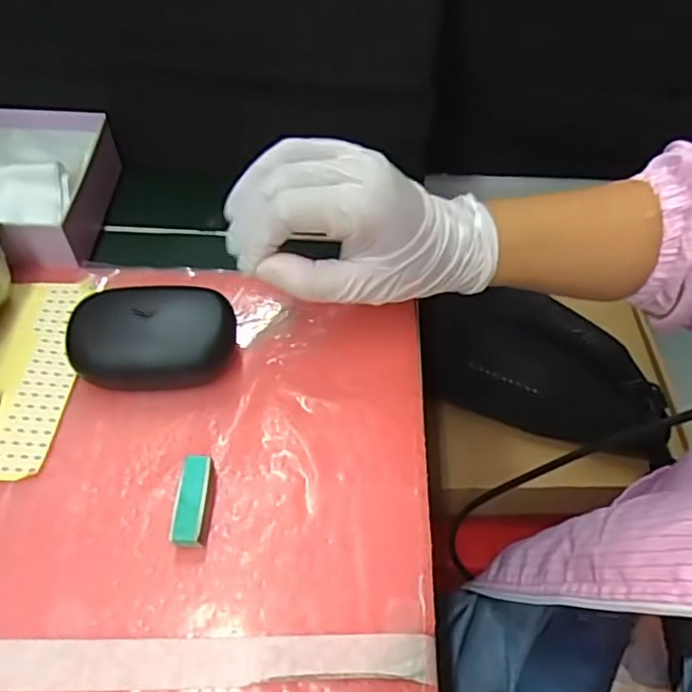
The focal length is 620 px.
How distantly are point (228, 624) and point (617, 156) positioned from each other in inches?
32.90

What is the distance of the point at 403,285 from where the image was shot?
32.1 centimetres

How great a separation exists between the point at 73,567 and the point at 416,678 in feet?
0.52

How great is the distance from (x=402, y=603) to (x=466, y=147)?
27.77 inches

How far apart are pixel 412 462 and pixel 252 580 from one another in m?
0.10

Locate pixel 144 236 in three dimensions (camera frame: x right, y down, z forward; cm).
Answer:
(-13.6, -7.4, 41.9)

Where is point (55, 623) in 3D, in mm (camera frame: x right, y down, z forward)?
(-124, 118, 266)

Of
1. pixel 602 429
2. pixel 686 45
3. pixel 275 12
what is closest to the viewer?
pixel 275 12

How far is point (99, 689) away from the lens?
0.830ft

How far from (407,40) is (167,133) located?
17.3cm

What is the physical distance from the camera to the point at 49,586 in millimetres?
273

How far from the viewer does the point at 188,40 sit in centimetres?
36.2

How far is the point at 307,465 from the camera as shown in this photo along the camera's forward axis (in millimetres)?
315

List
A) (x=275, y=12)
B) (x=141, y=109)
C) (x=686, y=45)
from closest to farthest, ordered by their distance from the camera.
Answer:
(x=275, y=12)
(x=141, y=109)
(x=686, y=45)

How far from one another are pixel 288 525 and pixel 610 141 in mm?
762

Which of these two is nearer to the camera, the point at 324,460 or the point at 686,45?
the point at 324,460

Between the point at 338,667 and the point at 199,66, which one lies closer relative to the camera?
the point at 338,667

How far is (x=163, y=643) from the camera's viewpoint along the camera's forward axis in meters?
0.26

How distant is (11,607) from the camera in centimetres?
26.8

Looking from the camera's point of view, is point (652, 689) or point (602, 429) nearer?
point (652, 689)

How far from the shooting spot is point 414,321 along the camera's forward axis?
14.43 inches

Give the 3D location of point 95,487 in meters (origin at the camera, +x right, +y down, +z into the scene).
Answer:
(-0.122, 0.069, 0.302)

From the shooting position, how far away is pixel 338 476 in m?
0.31
